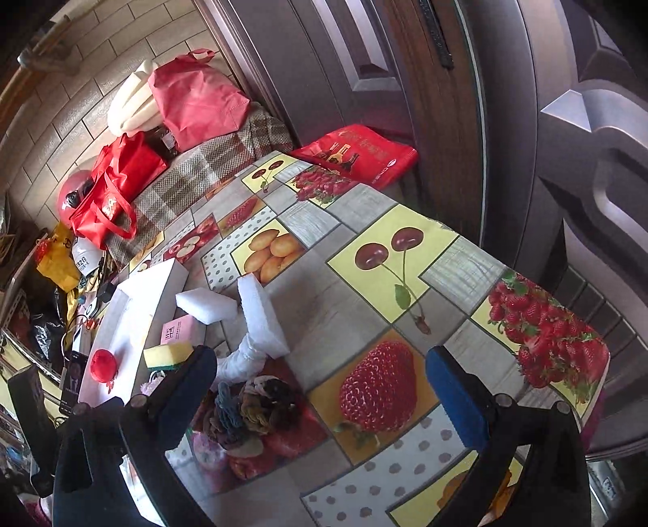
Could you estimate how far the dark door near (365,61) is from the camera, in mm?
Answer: Roughly 456 millimetres from the viewpoint.
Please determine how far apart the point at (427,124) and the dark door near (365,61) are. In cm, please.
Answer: Best guess: 34.4 centimetres.
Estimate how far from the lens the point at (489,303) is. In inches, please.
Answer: Estimated at 7.5 inches.
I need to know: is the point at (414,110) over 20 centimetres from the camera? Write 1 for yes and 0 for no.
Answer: 1
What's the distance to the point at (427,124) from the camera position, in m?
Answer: Roughly 0.313 metres.
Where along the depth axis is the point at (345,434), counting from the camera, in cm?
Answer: It's about 17.8 centimetres away.
